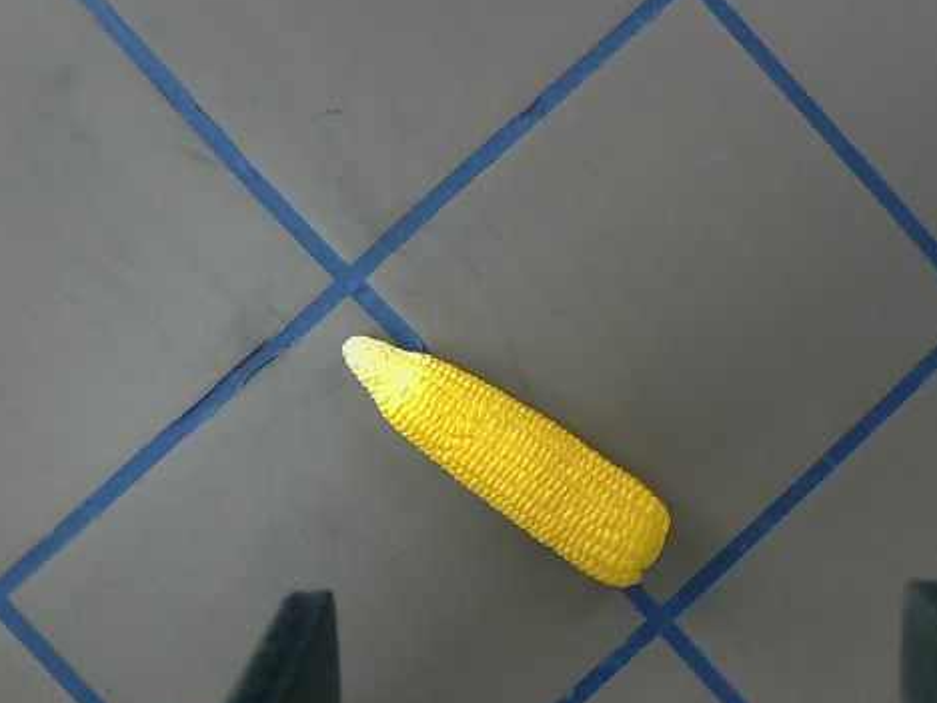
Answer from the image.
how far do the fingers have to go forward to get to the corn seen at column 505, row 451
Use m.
0.274
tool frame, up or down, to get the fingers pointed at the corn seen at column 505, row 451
down
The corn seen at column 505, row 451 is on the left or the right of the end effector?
left
